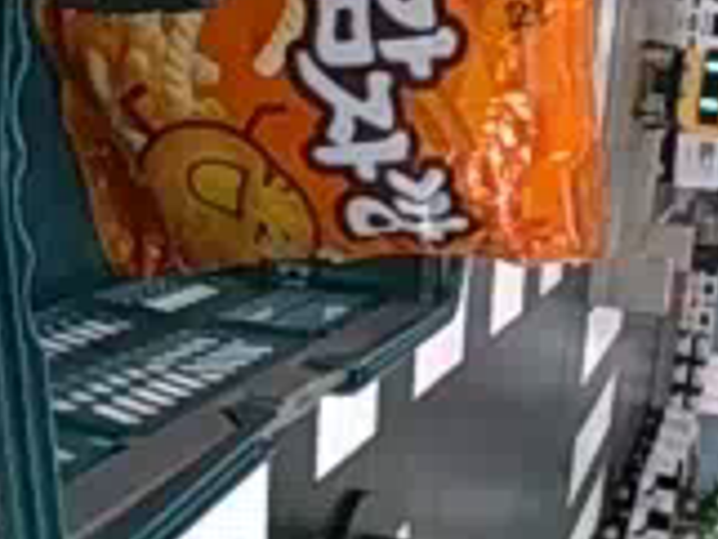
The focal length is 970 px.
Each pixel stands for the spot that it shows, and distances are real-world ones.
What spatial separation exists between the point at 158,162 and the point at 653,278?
649.7cm

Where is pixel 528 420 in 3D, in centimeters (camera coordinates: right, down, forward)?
(92.5, 82.5, 518.4)

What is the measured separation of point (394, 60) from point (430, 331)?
0.414ft

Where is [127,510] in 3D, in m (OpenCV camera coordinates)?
(-0.055, 0.059, 0.254)

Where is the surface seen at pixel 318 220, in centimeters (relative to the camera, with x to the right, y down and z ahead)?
(-1.4, -2.0, 41.7)

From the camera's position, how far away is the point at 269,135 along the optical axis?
1.318 ft

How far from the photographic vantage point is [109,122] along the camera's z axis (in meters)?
0.418

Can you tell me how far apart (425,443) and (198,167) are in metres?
3.179

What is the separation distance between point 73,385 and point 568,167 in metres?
0.207

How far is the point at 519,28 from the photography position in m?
0.375

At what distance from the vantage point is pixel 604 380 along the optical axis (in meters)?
7.726

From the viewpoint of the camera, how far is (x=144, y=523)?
25.0 centimetres

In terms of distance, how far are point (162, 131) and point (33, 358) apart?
8.42 inches

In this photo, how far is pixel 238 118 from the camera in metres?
0.401

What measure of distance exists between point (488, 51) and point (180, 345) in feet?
0.539

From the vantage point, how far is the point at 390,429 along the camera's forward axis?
10.359ft

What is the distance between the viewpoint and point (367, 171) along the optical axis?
0.401m

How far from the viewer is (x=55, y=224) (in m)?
0.445
